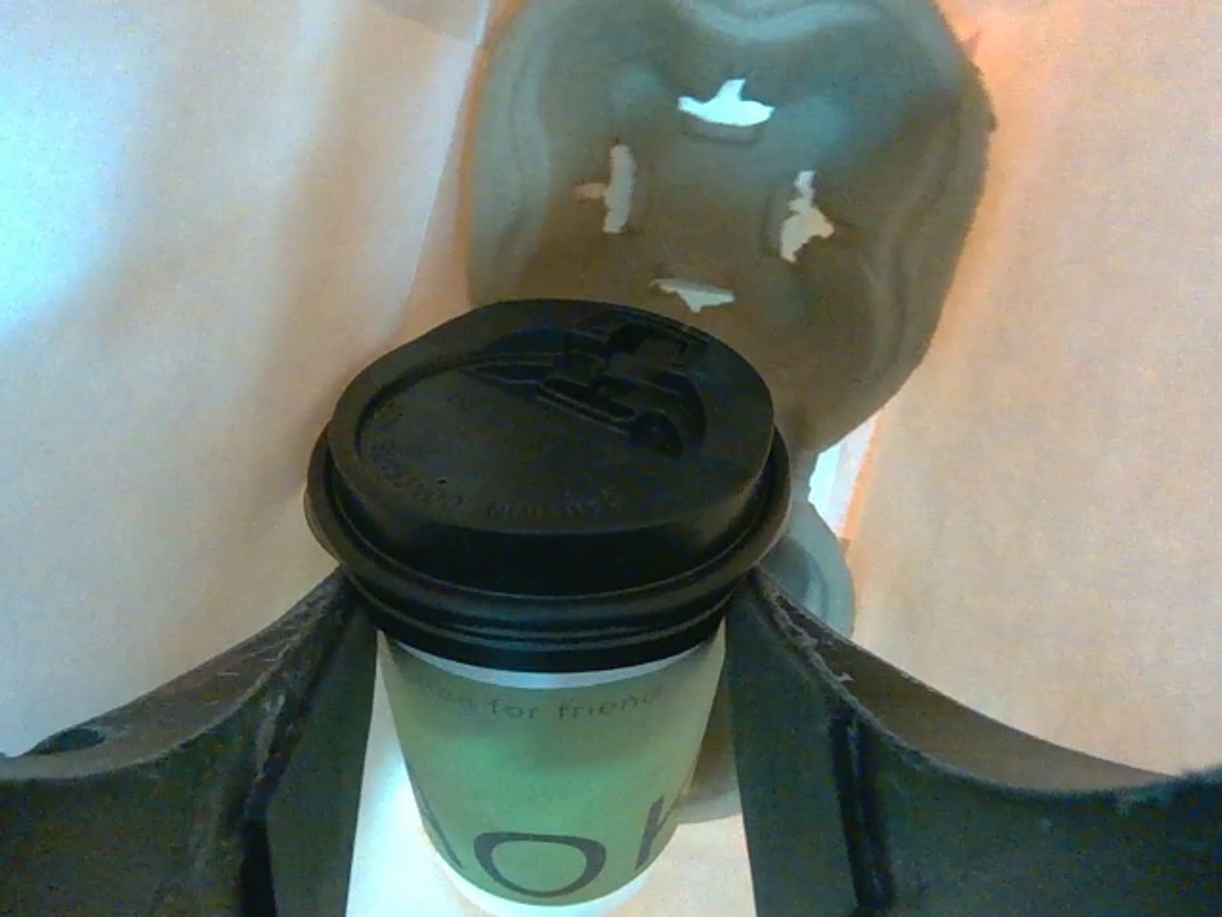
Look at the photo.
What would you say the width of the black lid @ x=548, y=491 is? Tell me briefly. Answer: Just about 7 centimetres.
